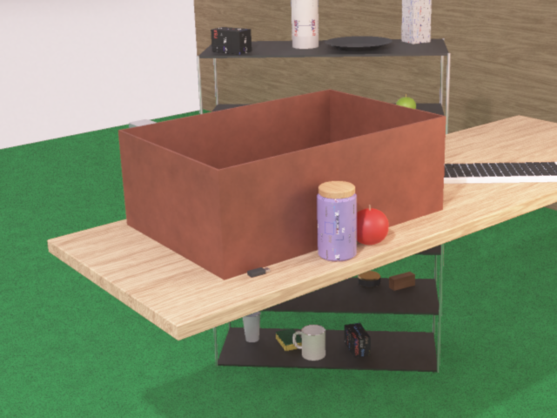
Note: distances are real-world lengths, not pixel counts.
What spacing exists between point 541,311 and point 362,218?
6.504 ft

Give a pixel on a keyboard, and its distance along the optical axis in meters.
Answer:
(500,172), 2.217 meters

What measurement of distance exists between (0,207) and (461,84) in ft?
8.76

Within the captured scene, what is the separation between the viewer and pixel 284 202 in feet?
5.68

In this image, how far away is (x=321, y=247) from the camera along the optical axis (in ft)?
5.78

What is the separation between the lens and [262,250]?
68.12 inches

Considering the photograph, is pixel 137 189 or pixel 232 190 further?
pixel 137 189

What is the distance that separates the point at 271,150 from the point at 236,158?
104 mm

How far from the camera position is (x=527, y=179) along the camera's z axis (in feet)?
7.18

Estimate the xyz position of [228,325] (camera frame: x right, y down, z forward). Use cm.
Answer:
(-19.7, 45.6, 346.7)

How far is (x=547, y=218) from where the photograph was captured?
4.52 m

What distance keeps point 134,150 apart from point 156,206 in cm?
13.2

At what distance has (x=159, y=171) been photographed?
71.13 inches

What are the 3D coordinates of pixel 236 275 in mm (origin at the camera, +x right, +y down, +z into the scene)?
(-82, 129, 1707)

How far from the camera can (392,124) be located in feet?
6.86

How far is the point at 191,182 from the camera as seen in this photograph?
5.603 feet

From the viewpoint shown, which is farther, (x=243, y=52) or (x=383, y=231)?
(x=243, y=52)
